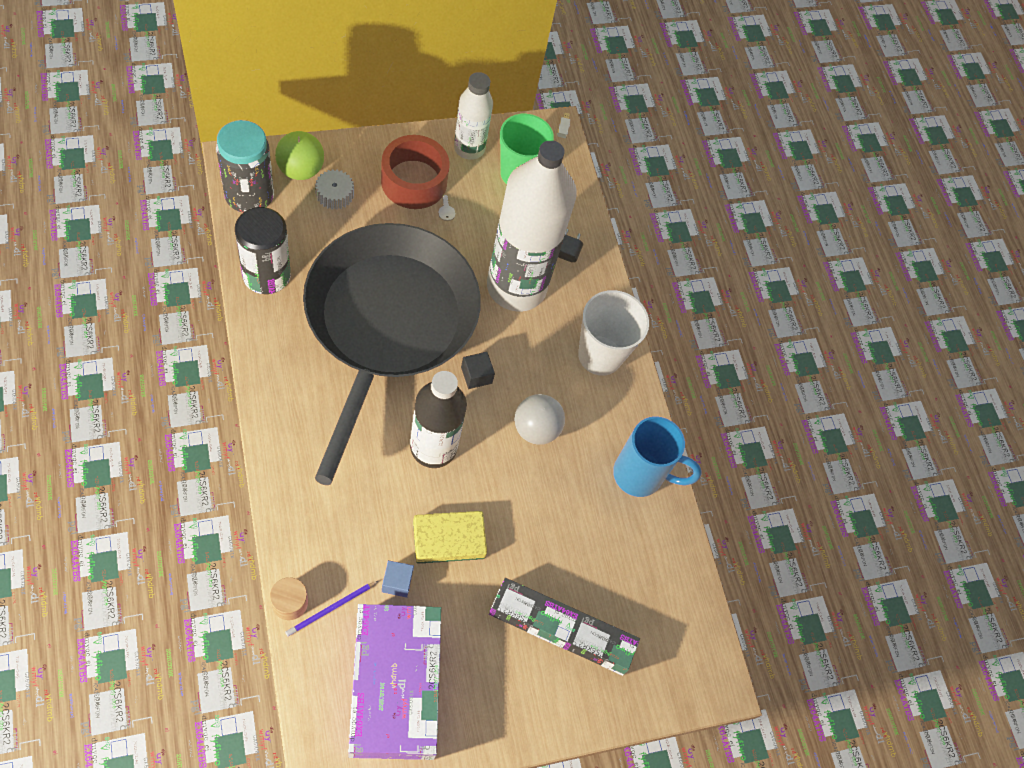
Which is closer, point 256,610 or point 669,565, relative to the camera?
point 669,565

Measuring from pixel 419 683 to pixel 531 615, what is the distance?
0.529ft

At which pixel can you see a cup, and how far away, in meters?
[521,140], 1.658 meters

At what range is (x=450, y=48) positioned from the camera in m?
1.85

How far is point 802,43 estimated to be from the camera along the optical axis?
2.73m

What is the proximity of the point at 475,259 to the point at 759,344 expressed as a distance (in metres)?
0.93

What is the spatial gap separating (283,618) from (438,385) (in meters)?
0.34

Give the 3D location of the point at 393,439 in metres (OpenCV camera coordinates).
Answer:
(-0.156, 0.073, 1.471)

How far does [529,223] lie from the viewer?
1385 millimetres

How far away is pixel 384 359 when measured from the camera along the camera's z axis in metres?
1.52

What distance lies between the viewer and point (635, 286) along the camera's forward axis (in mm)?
2360

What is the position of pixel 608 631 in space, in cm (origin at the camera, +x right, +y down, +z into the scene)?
(11.8, 30.2, 136.1)

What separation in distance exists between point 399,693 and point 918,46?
7.306 ft

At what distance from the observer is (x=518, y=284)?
1.51 metres

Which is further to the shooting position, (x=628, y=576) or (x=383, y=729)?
(x=628, y=576)

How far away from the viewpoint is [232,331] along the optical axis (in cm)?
150.9

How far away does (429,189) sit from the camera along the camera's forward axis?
1.60 metres

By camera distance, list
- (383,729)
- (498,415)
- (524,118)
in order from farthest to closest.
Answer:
(524,118), (498,415), (383,729)
